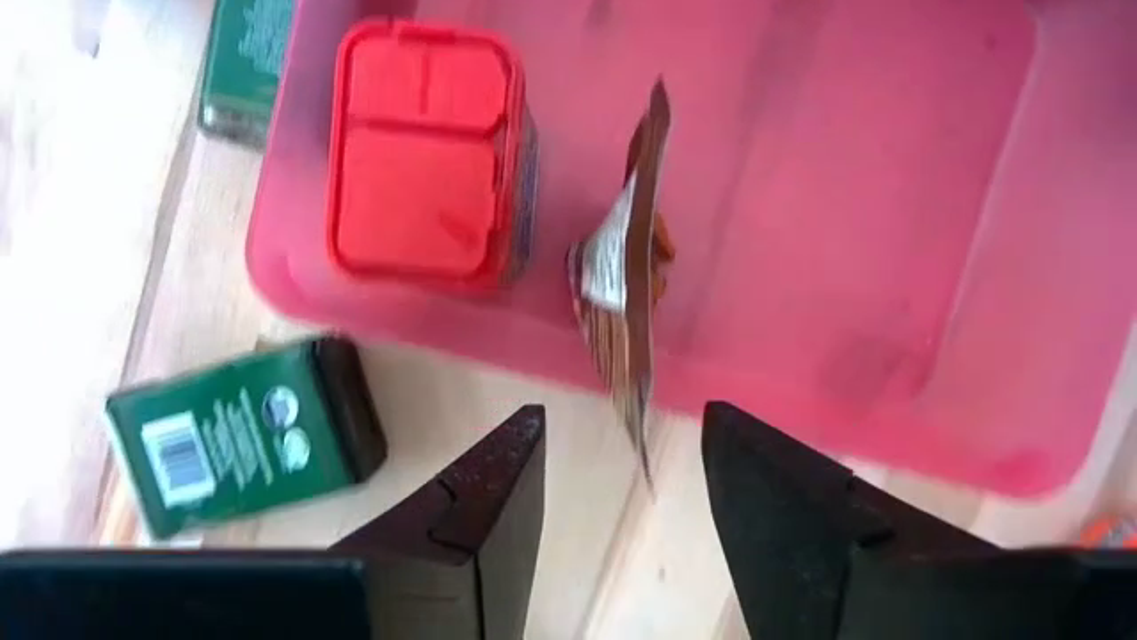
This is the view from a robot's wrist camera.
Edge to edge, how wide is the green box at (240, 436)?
about 2.1 inches
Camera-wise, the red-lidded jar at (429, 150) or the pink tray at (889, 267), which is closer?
the red-lidded jar
